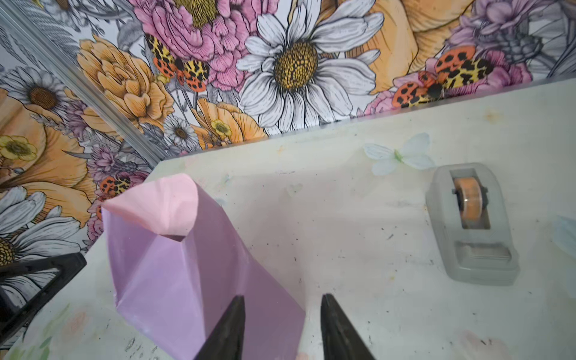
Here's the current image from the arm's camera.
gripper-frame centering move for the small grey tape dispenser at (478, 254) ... Right by 186 mm, then down by 47 mm.
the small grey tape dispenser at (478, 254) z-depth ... 189 mm.
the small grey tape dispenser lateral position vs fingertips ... Right by 186 mm.
